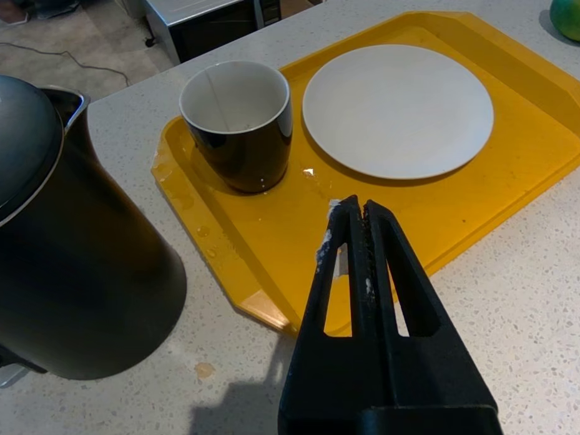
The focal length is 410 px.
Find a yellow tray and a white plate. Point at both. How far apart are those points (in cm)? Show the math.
Yellow tray: at (485, 205), depth ≈ 39.2 cm
White plate: at (396, 109), depth ≈ 45.0 cm
Difference across the image ≈ 13.4 cm
Depth difference = 45.0 - 39.2 = 5.8 cm
Total distance = √(difference across the image² + depth difference²) = √(13.4² + 5.8²) = 14.6 cm
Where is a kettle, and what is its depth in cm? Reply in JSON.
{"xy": [17, 237], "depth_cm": 18.7}
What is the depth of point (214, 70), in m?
0.351
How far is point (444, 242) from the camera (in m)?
0.372
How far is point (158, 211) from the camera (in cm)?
39.5
